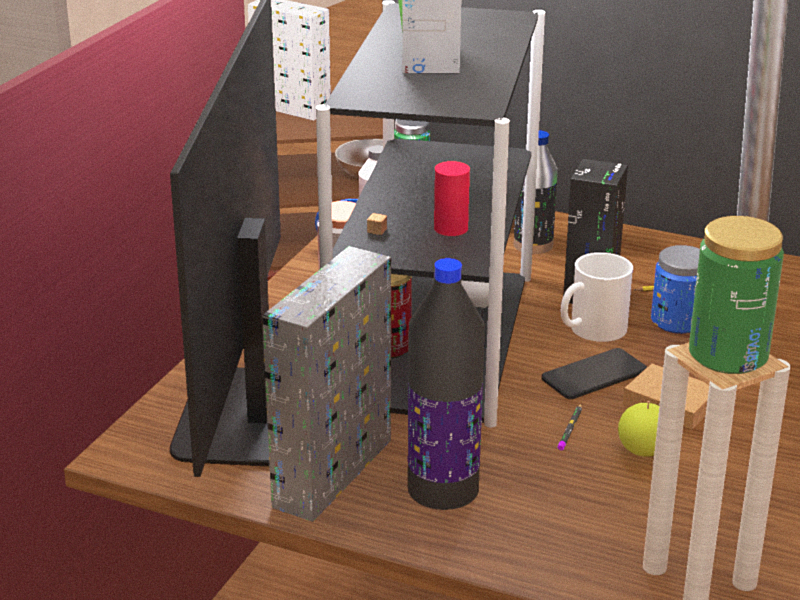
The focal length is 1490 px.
- the box seen at [594, 213] distance from viewpoint: 2.17 meters
- depth of pixel [257, 291]: 1.85 meters
- closer to viewer the jar seen at [736, 294] vs the cube seen at [377, 224]: the jar
- camera range to the phone seen at [593, 373]: 2.06 meters
- closer to camera (pixel [318, 491] vs pixel [728, 93]): pixel [318, 491]
